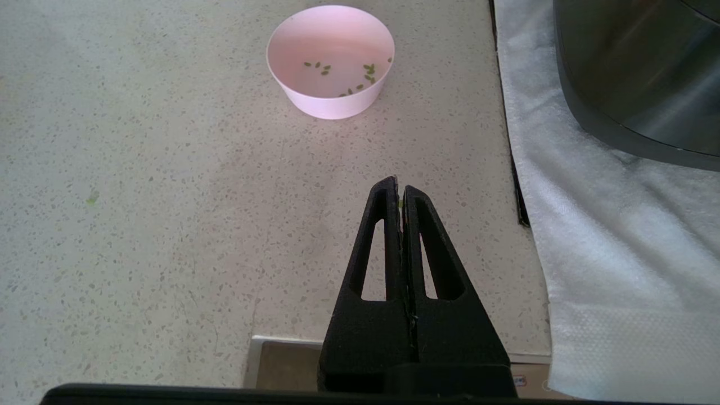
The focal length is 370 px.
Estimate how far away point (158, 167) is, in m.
0.34
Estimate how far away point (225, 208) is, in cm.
32.5
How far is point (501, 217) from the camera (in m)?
0.32
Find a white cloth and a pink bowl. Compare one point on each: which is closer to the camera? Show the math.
White cloth: pixel (607, 237), depth ≈ 30.5 cm
Pink bowl: pixel (330, 59), depth ≈ 39.5 cm
Depths: 30.5 < 39.5
Closer: white cloth
